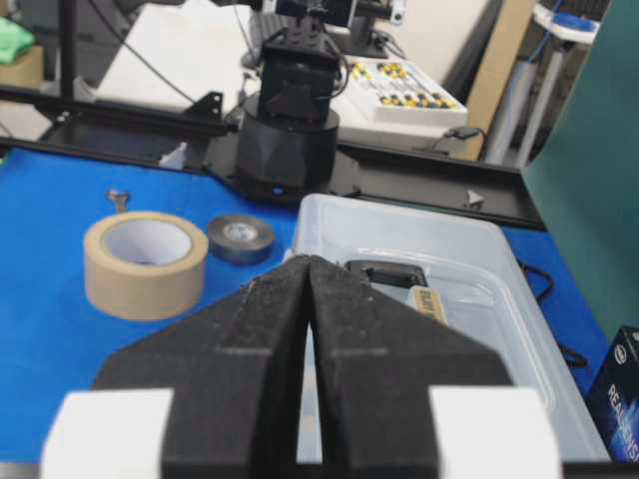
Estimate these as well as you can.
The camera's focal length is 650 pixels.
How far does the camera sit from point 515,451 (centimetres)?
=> 6.9 cm
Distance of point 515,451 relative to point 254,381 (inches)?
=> 1.3 in
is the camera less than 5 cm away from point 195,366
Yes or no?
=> no
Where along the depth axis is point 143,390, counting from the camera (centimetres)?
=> 7.9 cm
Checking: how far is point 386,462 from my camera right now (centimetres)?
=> 7.2 cm
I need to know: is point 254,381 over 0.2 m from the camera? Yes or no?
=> no
